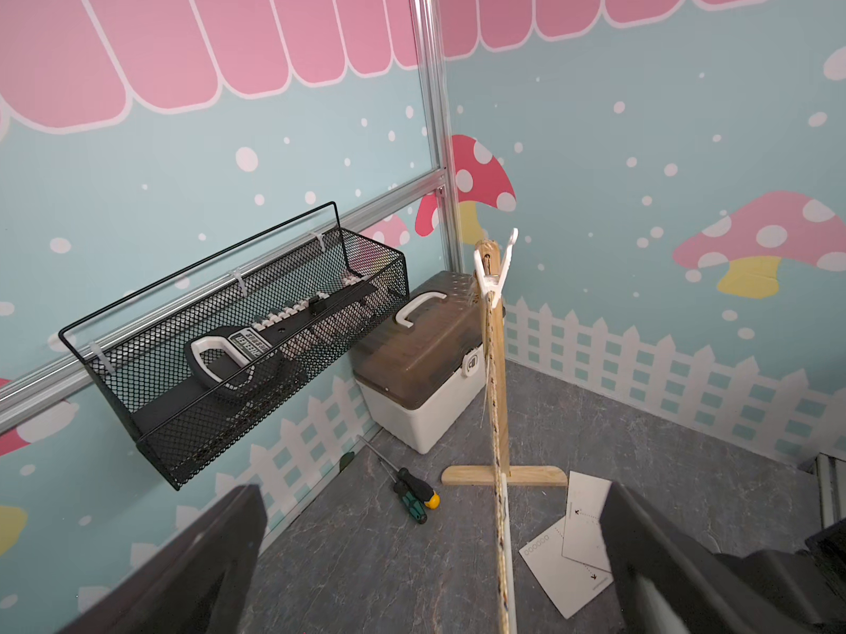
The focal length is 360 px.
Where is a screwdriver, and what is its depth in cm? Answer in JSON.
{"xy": [408, 498], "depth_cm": 63.2}
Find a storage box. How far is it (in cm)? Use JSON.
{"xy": [419, 360], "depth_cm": 62.1}
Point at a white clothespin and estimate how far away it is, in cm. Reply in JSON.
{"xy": [493, 282], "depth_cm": 32.8}
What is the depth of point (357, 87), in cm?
61.0
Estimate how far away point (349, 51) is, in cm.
58.4
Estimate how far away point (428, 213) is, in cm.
81.4
